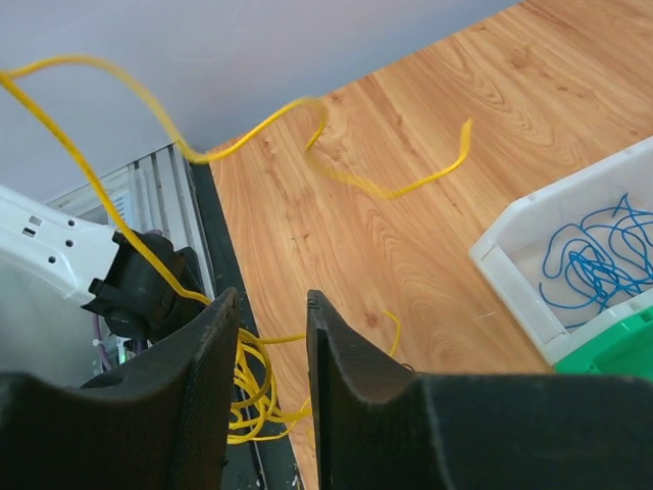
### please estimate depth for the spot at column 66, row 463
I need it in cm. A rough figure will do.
4

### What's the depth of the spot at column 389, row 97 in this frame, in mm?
603

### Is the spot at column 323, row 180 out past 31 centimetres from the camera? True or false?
True.

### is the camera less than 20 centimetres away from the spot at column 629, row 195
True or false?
False.

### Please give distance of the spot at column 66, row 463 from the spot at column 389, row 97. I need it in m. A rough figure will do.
0.62

